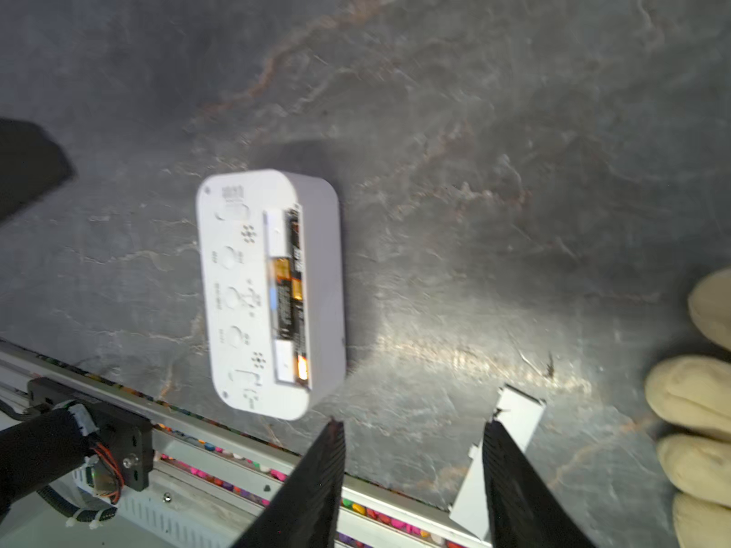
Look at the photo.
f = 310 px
Question: How far should you strafe to line up with the black-and-gold battery at column 297, row 294? Answer in a sentence.
Answer: The left-right offset of the black-and-gold battery at column 297, row 294 with respect to the end effector is 2.5 inches to the left.

Question: Suppose you drive the end effector forward by 5 inches. Would you still come up short of the black-and-gold battery at column 297, row 294? Yes or no?
Answer: No

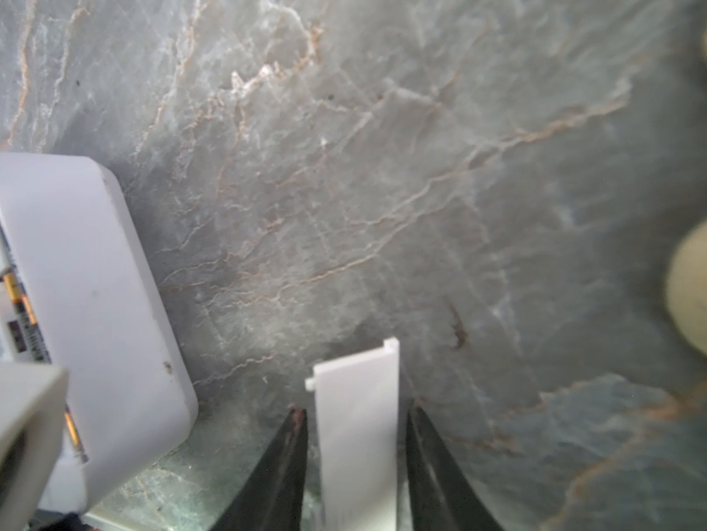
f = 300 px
Question: How far should you strafe to line up with the gold-and-black battery at column 19, row 300? Answer in a sentence.
Answer: The left-right offset of the gold-and-black battery at column 19, row 300 with respect to the end effector is 4.7 inches to the left.

Question: Suppose you drive the end effector forward by 2 inches. Would you still come up short of the gold-and-black battery at column 19, row 300? Yes or no?
Answer: No

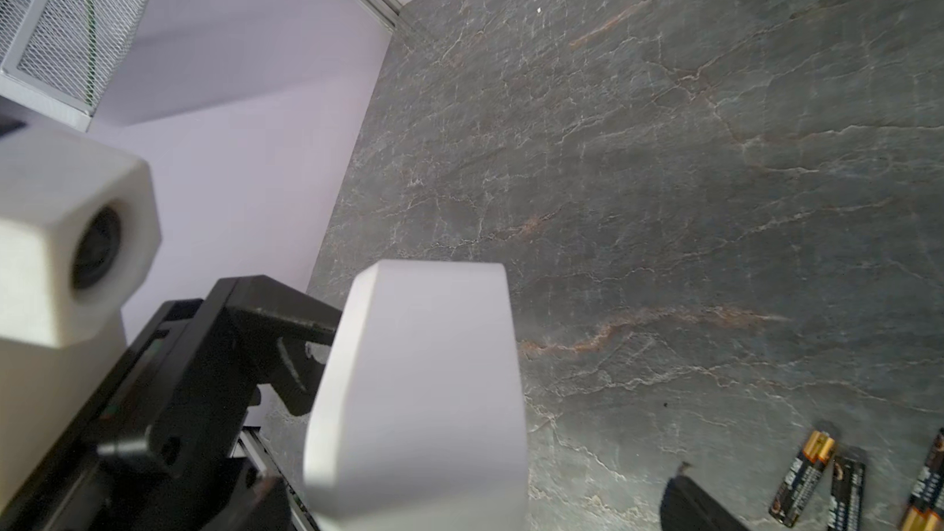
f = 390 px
Question: How far should you strafe to line up with the batteries at column 843, row 513? Answer in a sentence.
Answer: The left-right offset of the batteries at column 843, row 513 with respect to the end effector is 6.4 inches to the right.

Question: Suppose you drive the end effector forward by 3 inches. Would you still come up short of the batteries at column 843, row 513? Yes or no?
Answer: No

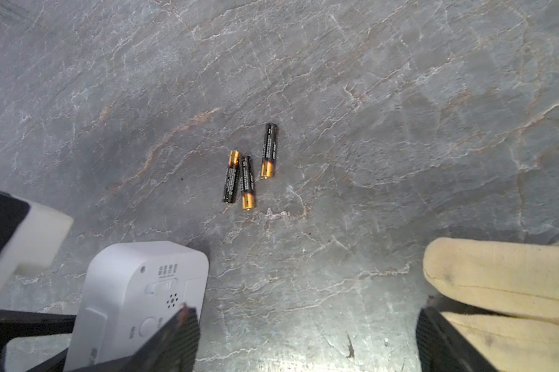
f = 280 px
Question: How far should you strafe to line up with the cream work glove at column 547, row 312? Answer in a sentence.
Answer: The left-right offset of the cream work glove at column 547, row 312 with respect to the end effector is 4.9 inches to the right.

Question: Suppose you drive the end effector forward by 0.6 inches. Would you still come up short of the cream work glove at column 547, row 312? Yes or no?
Answer: Yes

